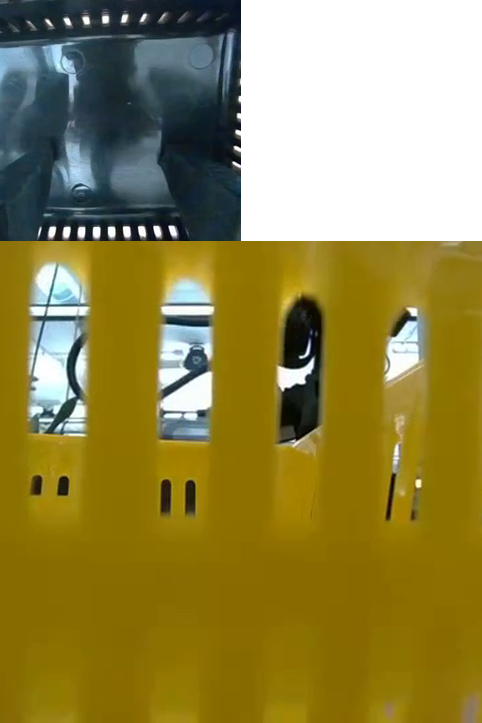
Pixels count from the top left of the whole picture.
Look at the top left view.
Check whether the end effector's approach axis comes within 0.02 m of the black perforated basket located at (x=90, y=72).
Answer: no
